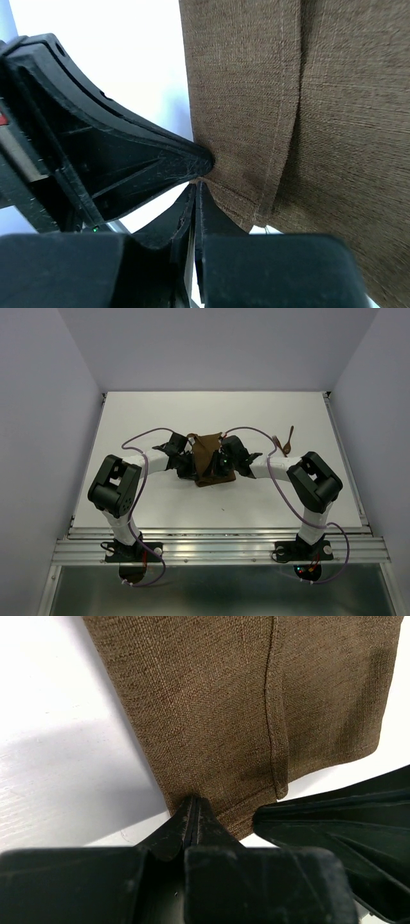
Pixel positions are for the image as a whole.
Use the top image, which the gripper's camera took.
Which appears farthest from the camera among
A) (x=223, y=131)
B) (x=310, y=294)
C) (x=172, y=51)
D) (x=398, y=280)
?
(x=172, y=51)

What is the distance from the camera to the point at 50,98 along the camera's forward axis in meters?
0.108

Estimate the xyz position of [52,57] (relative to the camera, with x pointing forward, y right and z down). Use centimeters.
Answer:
(10.4, -6.4, -4.1)

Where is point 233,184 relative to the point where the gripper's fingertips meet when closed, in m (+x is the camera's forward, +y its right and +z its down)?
(0.020, 0.023, 0.000)

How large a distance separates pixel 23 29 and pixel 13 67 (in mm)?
447

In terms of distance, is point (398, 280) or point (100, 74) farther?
point (100, 74)

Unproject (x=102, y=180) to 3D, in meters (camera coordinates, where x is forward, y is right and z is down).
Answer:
(0.144, -0.059, 0.014)

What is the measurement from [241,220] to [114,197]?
8.1 centimetres

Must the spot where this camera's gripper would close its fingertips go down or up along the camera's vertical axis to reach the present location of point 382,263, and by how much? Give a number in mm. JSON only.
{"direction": "down", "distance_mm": 28}

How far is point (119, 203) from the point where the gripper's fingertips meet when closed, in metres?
0.050

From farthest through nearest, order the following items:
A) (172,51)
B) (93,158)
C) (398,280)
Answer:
1. (172,51)
2. (93,158)
3. (398,280)

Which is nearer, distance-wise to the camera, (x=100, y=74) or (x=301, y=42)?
(x=301, y=42)

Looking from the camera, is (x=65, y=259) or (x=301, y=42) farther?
(x=301, y=42)

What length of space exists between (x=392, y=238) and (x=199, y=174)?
0.110 metres

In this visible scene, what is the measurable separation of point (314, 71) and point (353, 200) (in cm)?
6.1

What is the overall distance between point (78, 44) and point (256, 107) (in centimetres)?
25.4

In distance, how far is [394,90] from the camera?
0.091 metres

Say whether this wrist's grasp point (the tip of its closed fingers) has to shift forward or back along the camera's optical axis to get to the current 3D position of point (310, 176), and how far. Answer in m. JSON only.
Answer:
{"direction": "back", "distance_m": 0.021}

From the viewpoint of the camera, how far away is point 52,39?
113 mm

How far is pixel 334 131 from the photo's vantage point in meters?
0.111

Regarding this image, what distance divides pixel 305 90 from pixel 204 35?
0.067 metres

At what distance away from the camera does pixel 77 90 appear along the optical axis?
112 millimetres

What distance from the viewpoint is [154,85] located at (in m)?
0.210

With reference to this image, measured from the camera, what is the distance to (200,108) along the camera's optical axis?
16.7cm

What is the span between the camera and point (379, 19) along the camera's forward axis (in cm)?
8.8

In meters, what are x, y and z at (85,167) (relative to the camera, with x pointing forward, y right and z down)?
(0.137, -0.065, 0.006)

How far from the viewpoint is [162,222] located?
8.8 cm
